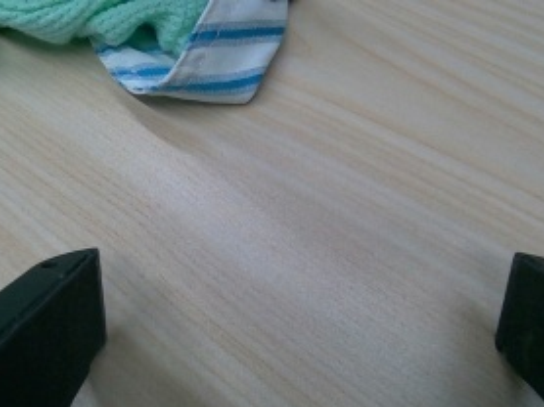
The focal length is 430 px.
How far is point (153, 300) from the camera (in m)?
0.10
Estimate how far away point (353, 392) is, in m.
0.09
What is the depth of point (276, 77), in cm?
13.7
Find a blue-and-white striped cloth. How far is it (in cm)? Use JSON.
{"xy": [216, 73], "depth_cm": 12.6}
